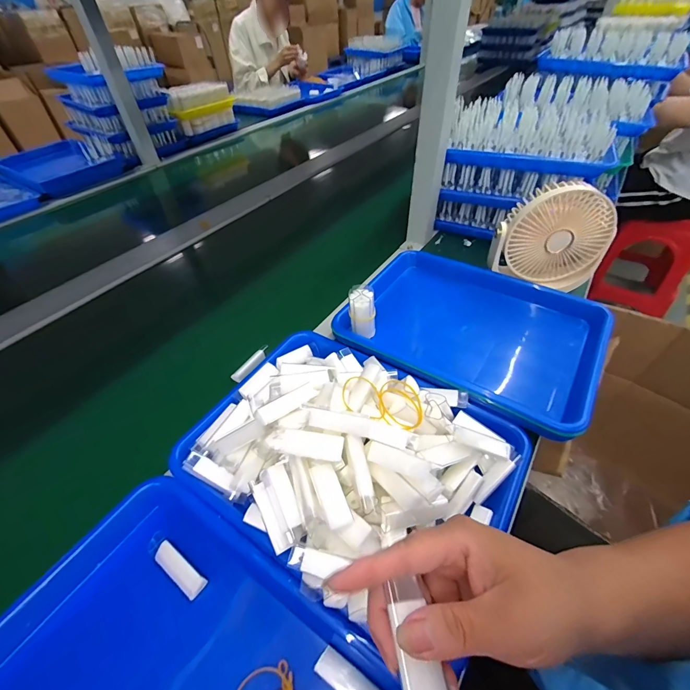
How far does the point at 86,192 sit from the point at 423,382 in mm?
1081

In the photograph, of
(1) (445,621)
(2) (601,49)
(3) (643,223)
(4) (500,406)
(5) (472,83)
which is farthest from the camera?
(5) (472,83)

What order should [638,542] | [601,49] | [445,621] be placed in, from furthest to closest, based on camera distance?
[601,49], [638,542], [445,621]

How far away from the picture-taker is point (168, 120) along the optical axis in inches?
43.91

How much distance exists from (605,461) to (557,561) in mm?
815

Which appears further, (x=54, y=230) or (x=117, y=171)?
(x=54, y=230)

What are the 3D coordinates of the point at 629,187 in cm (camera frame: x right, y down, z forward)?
(107.9, -59.9, 130.4)

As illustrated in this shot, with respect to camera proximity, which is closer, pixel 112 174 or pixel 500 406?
pixel 500 406

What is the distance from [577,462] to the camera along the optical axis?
0.851 meters

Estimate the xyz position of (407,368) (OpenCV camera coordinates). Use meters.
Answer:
(0.080, 0.030, 0.437)

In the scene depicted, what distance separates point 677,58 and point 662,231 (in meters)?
0.798

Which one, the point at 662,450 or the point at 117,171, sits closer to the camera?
the point at 662,450

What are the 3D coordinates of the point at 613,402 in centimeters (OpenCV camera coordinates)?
(59.0, 12.7, 75.6)

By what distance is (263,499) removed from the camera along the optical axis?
31.0 cm

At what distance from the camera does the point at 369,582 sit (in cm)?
17.2

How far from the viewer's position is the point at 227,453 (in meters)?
0.368

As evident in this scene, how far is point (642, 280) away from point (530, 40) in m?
1.360

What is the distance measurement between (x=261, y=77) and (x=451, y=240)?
5.242ft

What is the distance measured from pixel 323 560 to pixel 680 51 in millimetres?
1208

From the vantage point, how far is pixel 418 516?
286 millimetres

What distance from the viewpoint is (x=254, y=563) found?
0.312 m

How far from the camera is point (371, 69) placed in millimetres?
1843

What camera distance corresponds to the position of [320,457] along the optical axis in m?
0.312
